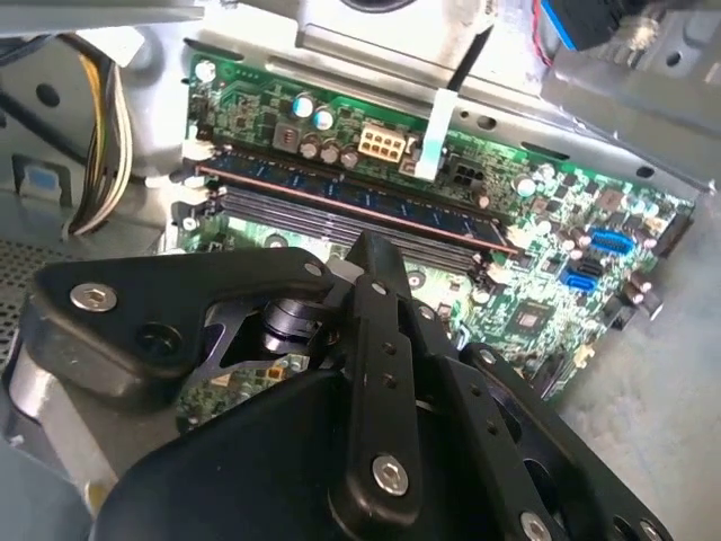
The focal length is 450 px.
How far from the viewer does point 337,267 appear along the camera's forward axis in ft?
0.43

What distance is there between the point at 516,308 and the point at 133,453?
21.9 cm

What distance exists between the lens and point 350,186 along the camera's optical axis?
194 millimetres

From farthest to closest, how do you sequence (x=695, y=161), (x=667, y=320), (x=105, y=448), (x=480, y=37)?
(x=667, y=320)
(x=480, y=37)
(x=695, y=161)
(x=105, y=448)

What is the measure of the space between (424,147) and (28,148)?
18.8 cm

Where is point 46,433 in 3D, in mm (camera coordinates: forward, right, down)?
(68, -48, 25)

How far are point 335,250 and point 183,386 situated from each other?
163mm

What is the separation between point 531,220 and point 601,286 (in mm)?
60

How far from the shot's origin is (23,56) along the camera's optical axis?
0.629ft

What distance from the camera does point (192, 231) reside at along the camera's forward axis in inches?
8.78

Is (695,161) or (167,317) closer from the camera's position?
(167,317)

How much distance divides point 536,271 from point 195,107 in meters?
0.18

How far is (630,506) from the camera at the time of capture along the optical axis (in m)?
0.08

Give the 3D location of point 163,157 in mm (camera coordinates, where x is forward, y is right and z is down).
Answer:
(213, -94, -54)

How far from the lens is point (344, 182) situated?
7.70 inches

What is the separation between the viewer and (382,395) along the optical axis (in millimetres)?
76

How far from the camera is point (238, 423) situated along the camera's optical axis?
6.8cm

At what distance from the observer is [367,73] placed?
7.69 inches

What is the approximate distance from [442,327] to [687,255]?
0.560 feet

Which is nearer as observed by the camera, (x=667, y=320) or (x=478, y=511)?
(x=478, y=511)

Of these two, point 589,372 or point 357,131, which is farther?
point 589,372

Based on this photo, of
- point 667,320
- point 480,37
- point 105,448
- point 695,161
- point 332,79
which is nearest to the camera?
point 105,448

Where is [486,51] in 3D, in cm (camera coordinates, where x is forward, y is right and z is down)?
(19.4, 5.5, -9.6)
